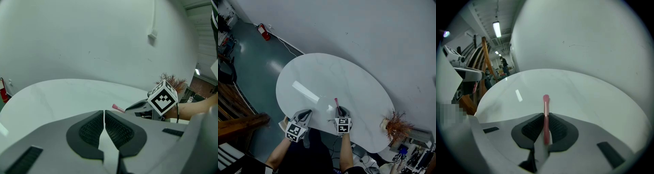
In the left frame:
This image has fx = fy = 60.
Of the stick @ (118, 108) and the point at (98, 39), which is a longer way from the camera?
It's the point at (98, 39).
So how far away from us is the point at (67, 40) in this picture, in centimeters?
38.2 cm or so.
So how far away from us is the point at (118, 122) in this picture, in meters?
Around 0.075 m.
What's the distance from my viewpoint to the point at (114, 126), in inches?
I'd say 3.3 in.
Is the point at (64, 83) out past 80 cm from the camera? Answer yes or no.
no
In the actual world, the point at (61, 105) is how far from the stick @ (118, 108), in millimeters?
Somewhere around 245 mm.
